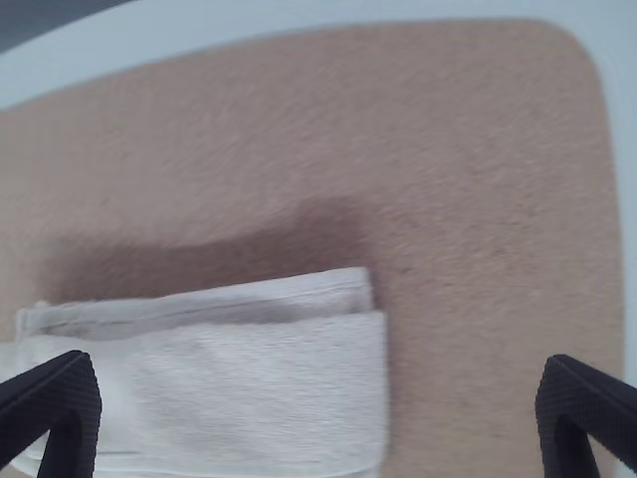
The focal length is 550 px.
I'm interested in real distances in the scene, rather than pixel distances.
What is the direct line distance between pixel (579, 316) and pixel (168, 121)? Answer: approximately 25.9 centimetres
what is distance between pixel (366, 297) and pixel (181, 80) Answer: approximately 16.5 centimetres
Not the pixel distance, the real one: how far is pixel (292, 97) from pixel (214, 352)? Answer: approximately 14.3 centimetres
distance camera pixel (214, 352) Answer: approximately 25.2 centimetres
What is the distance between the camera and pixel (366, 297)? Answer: approximately 27.2 centimetres
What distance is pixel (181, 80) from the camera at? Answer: approximately 30.1 centimetres
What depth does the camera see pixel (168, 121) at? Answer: approximately 30.1 centimetres
